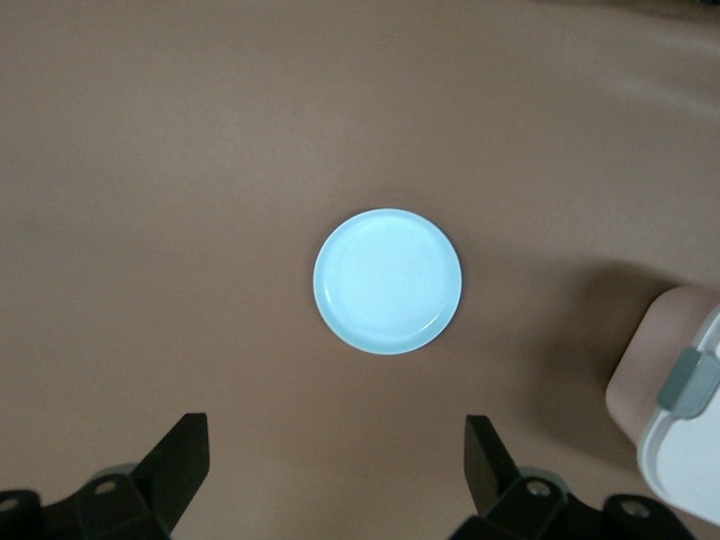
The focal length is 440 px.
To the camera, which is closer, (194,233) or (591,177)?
(591,177)

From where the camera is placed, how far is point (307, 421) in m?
0.61

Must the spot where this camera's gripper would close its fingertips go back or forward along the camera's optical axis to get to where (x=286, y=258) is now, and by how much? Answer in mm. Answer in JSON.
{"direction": "forward", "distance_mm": 409}

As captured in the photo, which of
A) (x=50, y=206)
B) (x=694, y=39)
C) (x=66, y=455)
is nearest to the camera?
(x=694, y=39)

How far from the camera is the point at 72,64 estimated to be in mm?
553

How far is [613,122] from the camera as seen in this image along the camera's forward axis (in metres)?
0.52

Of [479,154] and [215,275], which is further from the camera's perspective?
[215,275]

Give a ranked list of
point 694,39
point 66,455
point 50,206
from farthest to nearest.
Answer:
point 66,455
point 50,206
point 694,39

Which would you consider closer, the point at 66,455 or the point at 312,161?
the point at 312,161

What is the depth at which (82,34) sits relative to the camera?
546 mm

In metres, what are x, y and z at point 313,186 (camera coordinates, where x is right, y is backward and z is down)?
(-0.064, -0.556, -0.113)

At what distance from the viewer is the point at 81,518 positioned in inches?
3.72

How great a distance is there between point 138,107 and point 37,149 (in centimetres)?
15.2

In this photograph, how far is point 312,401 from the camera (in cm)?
60.2

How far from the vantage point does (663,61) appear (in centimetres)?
50.6

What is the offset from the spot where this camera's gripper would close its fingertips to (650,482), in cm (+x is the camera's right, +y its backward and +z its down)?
(29.6, -26.6, 14.4)

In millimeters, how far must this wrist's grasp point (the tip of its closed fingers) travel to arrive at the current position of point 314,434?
478

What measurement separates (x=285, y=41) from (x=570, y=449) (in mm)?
648

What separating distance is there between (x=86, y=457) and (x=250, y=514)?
258 mm

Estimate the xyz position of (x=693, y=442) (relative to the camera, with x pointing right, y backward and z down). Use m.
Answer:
(0.316, -0.414, 0.161)

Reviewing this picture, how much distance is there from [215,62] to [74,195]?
260 mm

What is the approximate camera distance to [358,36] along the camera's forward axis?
525mm

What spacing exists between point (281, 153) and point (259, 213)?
81 millimetres

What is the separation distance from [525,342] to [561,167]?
0.23 metres

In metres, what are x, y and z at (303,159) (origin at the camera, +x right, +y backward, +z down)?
(-0.077, -0.552, -0.146)

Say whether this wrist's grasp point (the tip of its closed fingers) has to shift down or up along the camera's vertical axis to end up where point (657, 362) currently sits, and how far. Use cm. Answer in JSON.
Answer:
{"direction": "down", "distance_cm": 3.4}

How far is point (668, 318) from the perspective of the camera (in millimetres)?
487
